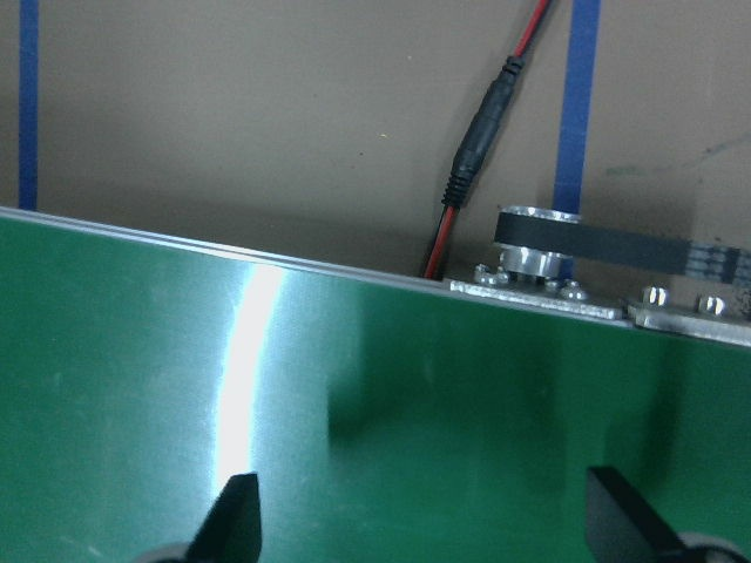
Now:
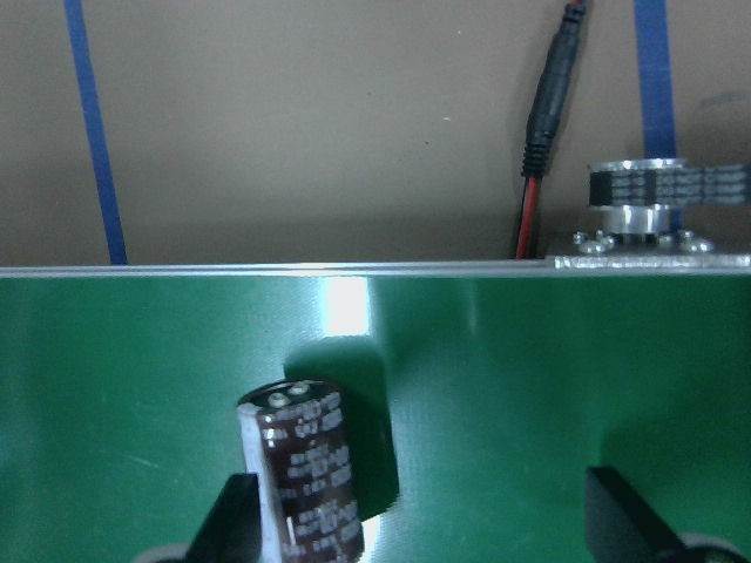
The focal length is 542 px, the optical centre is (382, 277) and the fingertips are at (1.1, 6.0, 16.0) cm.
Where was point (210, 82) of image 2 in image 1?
[160, 47]
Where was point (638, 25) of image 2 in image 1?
[567, 89]
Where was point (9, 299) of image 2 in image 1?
out of view
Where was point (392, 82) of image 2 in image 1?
[339, 90]
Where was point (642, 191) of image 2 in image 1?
[540, 238]
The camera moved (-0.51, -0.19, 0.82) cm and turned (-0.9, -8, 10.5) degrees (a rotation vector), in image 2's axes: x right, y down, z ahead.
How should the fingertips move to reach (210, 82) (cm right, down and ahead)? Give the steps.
Same point in image 1: (160, 47)
Lens distortion: small
Without the rotation = (160, 47) rotated by (0.9, 8, -10.5) degrees = (206, 85)
Disparity in x = 206 - 210 = -4 px, too small to triangulate
Depth by eye ≈ 24.1 cm
Right of the camera = (x - centre x) · depth / focal length = (210 - 382) · 24.1 / 542 = -7.6 cm
Down from the camera = (y - centre y) · depth / focal length = (82 - 277) · 24.1 / 542 = -8.7 cm
Offset = (right, down, depth) - fingertips = (-7.6, -8.7, 24.1) - (1.1, 6.0, 16.0) = (-8.7, -14.7, 8.1) cm
Would closing now pinch that exact spot? no
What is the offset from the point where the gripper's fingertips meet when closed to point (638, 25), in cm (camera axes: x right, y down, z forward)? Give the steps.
Same point in image 1: (567, 89)
Lens distortion: small, but the shift is too small to rely on once the turn is undone
Depth by eye ≈ 18.7 cm
Right of the camera = (x - centre x) · depth / focal length = (638 - 382) · 18.7 / 542 = 8.8 cm
Down from the camera = (y - centre y) · depth / focal length = (25 - 277) · 18.7 / 542 = -8.7 cm
Offset = (right, down, depth) - fingertips = (8.8, -8.7, 18.7) - (1.1, 6.0, 16.0) = (7.7, -14.7, 2.7) cm
Would closing now pinch that exact spot? no
